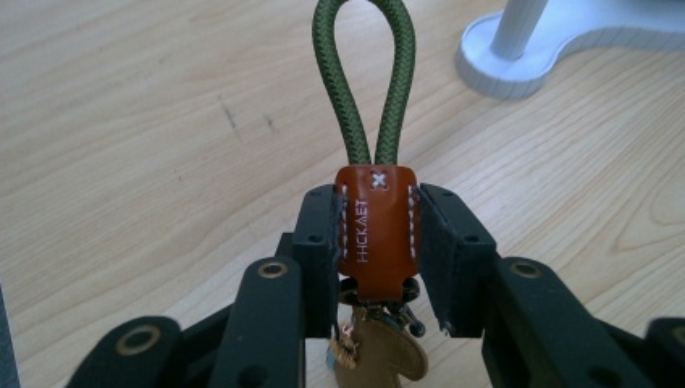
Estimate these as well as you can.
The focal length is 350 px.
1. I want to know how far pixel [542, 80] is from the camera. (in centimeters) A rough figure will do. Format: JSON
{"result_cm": 21}
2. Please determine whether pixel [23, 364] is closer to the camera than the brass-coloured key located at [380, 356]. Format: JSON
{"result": false}
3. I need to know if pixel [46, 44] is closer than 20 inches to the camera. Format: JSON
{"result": true}
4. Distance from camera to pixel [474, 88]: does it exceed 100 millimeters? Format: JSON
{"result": true}
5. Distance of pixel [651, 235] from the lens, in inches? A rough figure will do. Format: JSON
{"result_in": 7}
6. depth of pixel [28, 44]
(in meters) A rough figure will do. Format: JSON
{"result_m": 0.26}
